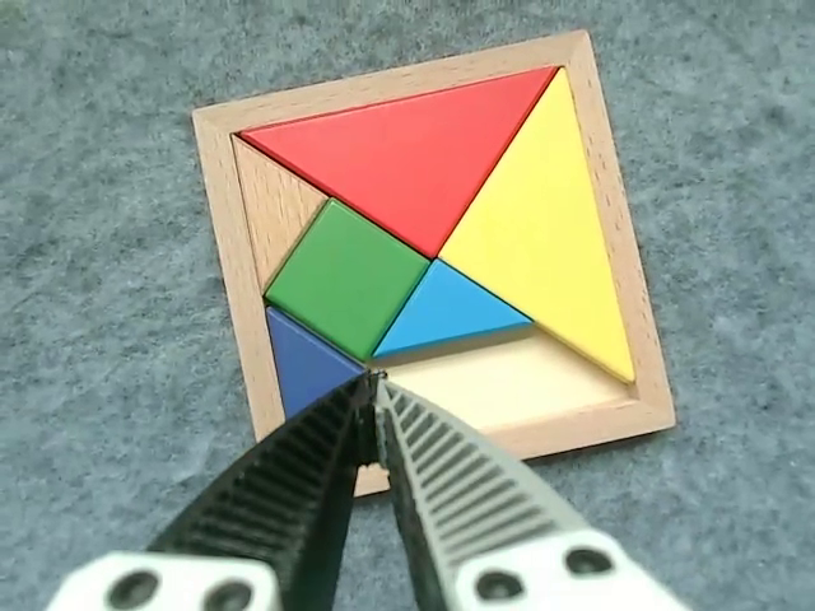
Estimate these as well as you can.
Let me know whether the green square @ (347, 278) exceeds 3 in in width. nope
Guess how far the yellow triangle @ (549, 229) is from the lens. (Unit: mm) roughly 168 mm
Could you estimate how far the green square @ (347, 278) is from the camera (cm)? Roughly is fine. roughly 17 cm
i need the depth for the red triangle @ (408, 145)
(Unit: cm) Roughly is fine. roughly 17 cm
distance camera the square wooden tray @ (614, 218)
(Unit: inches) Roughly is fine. roughly 7 in
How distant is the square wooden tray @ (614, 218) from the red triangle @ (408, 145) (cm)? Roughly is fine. roughly 6 cm
